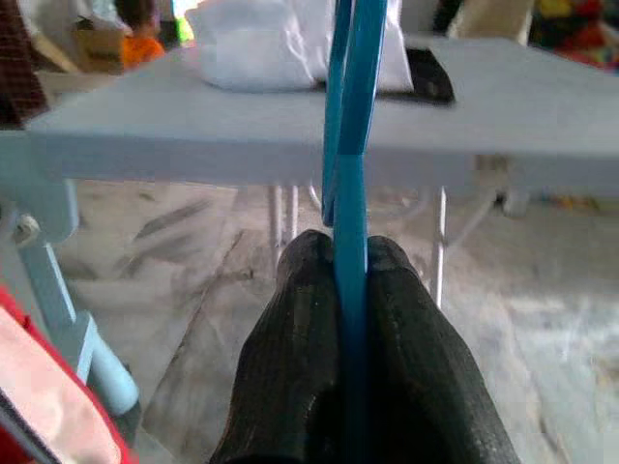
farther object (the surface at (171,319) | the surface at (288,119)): surface at (171,319)
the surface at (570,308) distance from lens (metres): 1.126
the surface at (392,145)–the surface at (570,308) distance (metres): 1.105
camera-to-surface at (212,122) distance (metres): 0.320
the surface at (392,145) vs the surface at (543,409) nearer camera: surface at (392,145)
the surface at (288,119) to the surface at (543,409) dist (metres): 0.904
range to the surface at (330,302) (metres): 0.066
